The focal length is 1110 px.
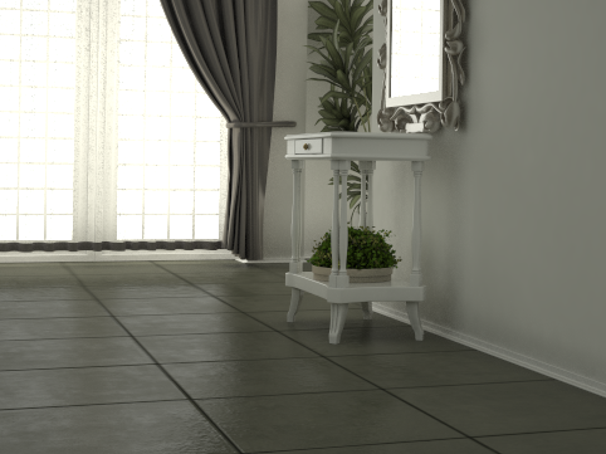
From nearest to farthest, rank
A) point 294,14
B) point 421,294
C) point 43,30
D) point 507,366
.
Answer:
point 507,366
point 421,294
point 43,30
point 294,14

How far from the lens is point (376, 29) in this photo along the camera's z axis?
5214 millimetres

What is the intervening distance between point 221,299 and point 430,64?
1763 mm

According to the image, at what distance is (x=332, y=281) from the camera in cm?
425

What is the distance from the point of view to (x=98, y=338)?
431 centimetres

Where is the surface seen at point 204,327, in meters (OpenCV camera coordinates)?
(-0.40, 0.41, 4.62)

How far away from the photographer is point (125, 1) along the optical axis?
7.21m

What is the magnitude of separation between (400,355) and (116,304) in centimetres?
181

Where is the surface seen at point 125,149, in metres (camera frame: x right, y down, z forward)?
(-1.15, -0.51, 7.24)

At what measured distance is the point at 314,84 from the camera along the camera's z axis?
8003 millimetres

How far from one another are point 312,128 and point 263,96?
0.71 meters

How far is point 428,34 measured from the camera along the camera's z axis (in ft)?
14.6

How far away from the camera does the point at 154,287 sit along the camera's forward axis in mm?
6075

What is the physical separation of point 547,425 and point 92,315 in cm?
257

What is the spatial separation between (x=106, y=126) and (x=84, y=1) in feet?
2.68

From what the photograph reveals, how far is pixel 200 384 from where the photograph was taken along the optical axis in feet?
11.3

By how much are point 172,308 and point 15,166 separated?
2409 millimetres

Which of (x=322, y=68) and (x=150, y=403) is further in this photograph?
(x=322, y=68)

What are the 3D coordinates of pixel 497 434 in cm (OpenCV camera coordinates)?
(49, 53, 284)

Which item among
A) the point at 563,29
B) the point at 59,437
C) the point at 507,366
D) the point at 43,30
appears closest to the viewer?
the point at 59,437

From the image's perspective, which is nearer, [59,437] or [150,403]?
[59,437]

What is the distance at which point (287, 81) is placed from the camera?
25.0ft

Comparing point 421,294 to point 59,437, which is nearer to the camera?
point 59,437
